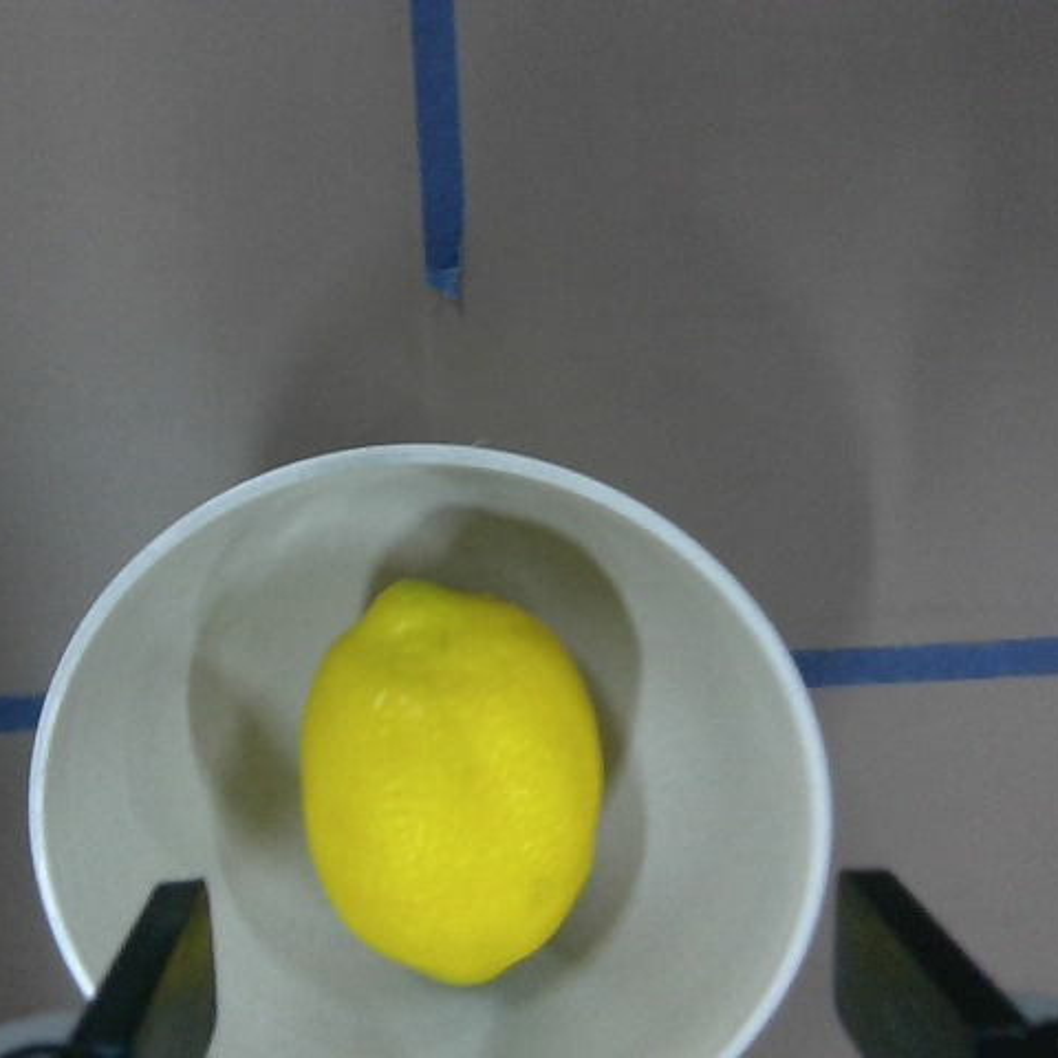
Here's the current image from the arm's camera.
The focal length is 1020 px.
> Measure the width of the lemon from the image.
64mm
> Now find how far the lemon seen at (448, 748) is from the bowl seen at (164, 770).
69mm
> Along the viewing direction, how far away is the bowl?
230mm
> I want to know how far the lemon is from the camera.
207mm
